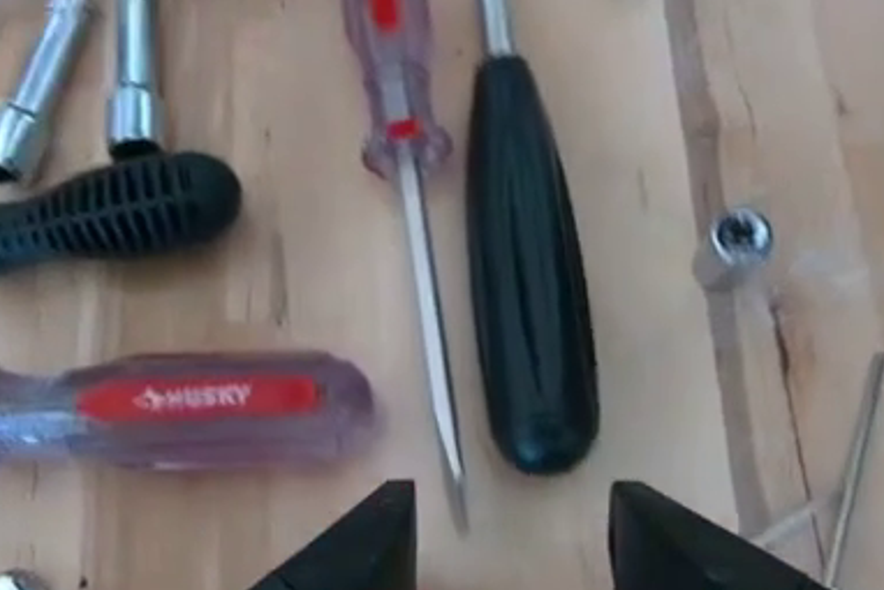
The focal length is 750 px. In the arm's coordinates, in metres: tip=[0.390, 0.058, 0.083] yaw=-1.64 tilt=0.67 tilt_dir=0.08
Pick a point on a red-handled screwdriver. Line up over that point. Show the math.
Red-handled screwdriver: at (151, 410)
Going straight down, the gripper lands at: (525, 553)
Gap right in the image ~ -0.086 m
Gap up in the image ~ 0.031 m
Image right, in the arm's axes = (cos(yaw), sin(yaw)) = (cos(-1.64), sin(-1.64)) = (-0.069, -0.998)
Image up, in the arm's axes = (-sin(yaw), cos(yaw)) = (0.998, -0.069)
Move = gap right * image right + gap up * image up = -0.086 * (-0.069, -0.998) + 0.031 * (0.998, -0.069) = (0.037, 0.084) m
Target = tip + move = (0.390, 0.058) + (0.037, 0.084) = (0.427, 0.142) m
Distance to move = sqrt(0.037**2 + 0.084**2) = 0.092 m
Lined up before moving (within 0.02 m)? 0.092 >= 0.02, so no
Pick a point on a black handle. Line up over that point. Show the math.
Black handle: at (531, 306)
Going straight down, the gripper lands at: (525, 553)
Gap right in the image ~ 0.003 m
Gap up in the image ~ 0.055 m
Image right, in the arm's axes = (cos(yaw), sin(yaw)) = (cos(-1.64), sin(-1.64)) = (-0.069, -0.998)
Image up, in the arm's axes = (-sin(yaw), cos(yaw)) = (0.998, -0.069)
Move = gap right * image right + gap up * image up = 0.003 * (-0.069, -0.998) + 0.055 * (0.998, -0.069) = (0.055, -0.007) m
Target = tip + move = (0.390, 0.058) + (0.055, -0.007) = (0.445, 0.051) m
Distance to move = sqrt(0.055**2 + (-0.007)**2) = 0.055 m
Lined up before moving (within 0.02 m)? 0.055 >= 0.02, so no
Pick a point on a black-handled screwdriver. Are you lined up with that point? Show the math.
Black-handled screwdriver: at (151, 204)
Going straight down, the gripper lands at: (525, 553)
Gap right in the image ~ -0.094 m
Gap up in the image ~ 0.086 m
Image right, in the arm's axes = (cos(yaw), sin(yaw)) = (cos(-1.64), sin(-1.64)) = (-0.069, -0.998)
Image up, in the arm's axes = (-sin(yaw), cos(yaw)) = (0.998, -0.069)
Move = gap right * image right + gap up * image up = -0.094 * (-0.069, -0.998) + 0.086 * (0.998, -0.069) = (0.092, 0.088) m
Target = tip + move = (0.390, 0.058) + (0.092, 0.088) = (0.482, 0.146) m
Distance to move = sqrt(0.092**2 + 0.088**2) = 0.127 m
Lined up (within 0.02 m)? 0.127 >= 0.02, so no
